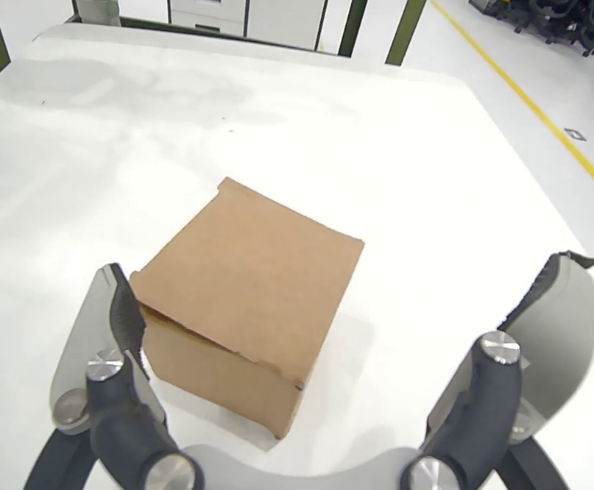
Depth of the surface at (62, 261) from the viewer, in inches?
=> The depth is 9.4 in.
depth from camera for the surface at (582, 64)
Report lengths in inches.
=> Roughly 121.0 in from the viewpoint.
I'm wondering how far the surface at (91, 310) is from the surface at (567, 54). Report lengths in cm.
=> Just about 452.6 cm.
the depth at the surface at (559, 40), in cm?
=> Roughly 344.1 cm.
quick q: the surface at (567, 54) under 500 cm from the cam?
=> yes
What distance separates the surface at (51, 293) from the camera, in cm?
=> About 22.2 cm.
